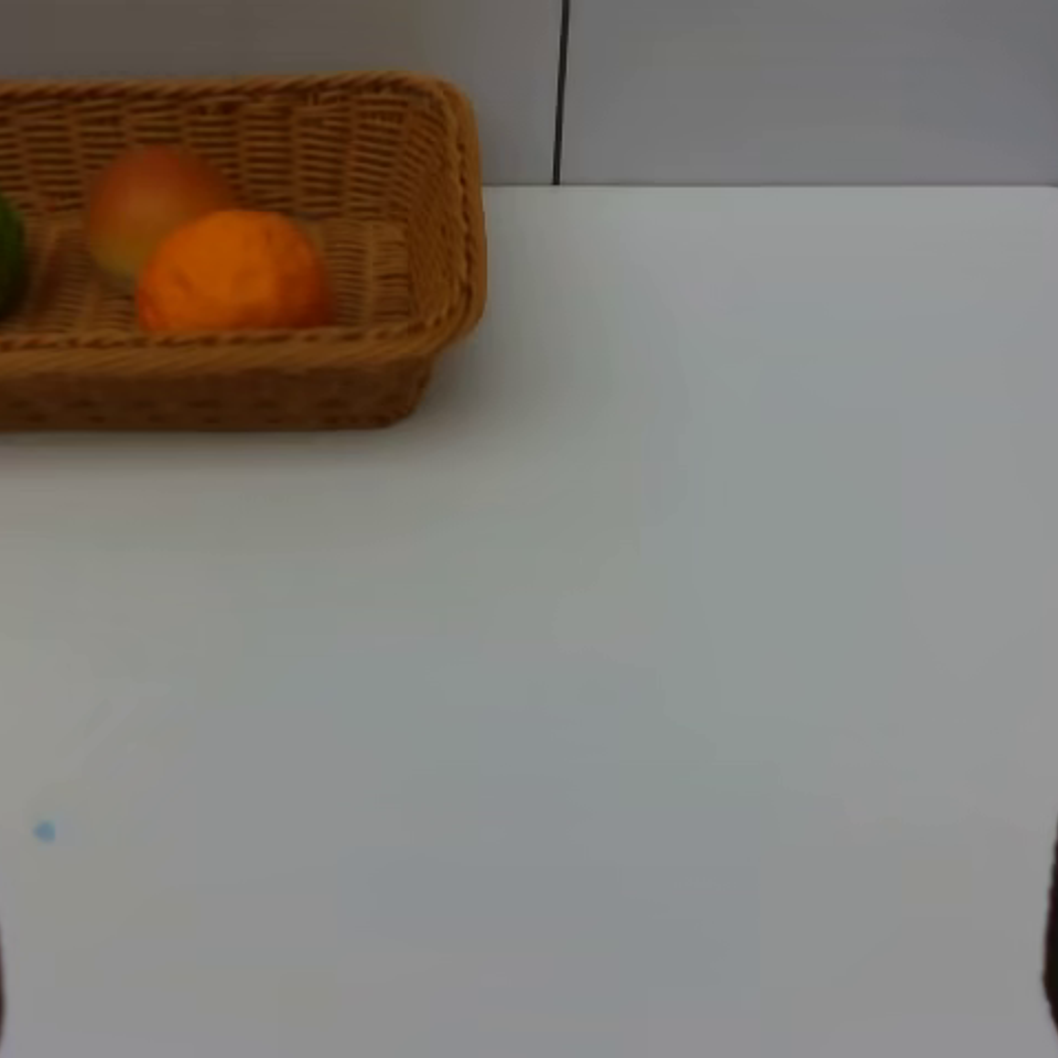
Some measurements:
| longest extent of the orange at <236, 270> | 6.9 centimetres |
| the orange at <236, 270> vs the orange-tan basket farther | the orange-tan basket |
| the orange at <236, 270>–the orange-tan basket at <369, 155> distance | 14.3 centimetres |
